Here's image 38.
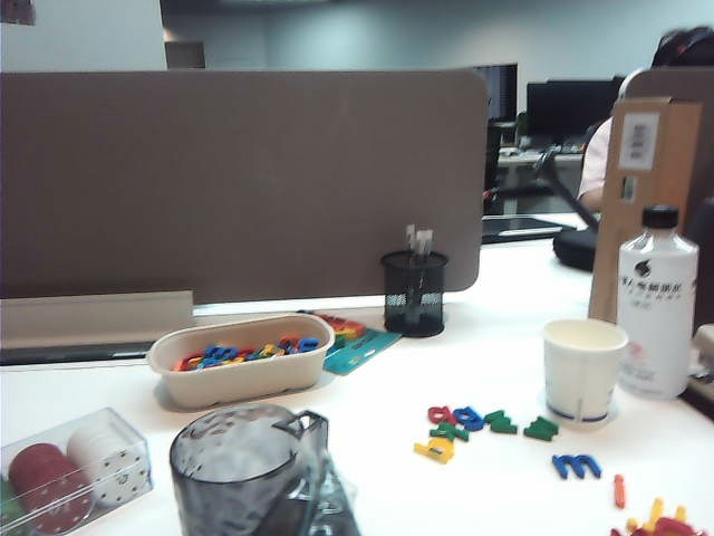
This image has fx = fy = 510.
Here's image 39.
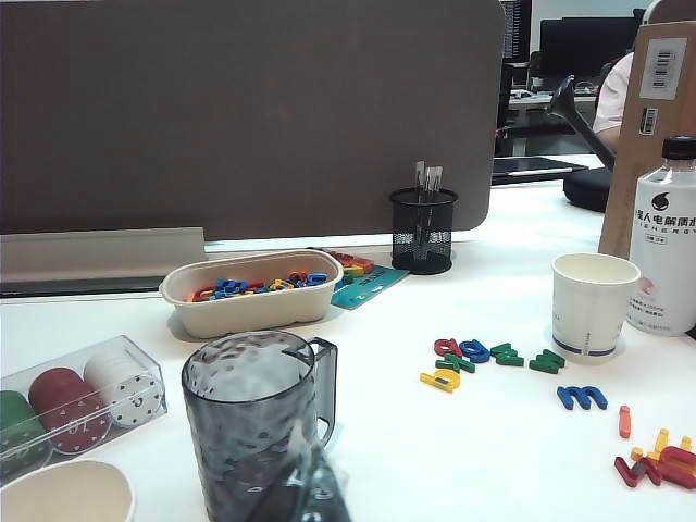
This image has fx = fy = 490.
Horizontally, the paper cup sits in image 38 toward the right.
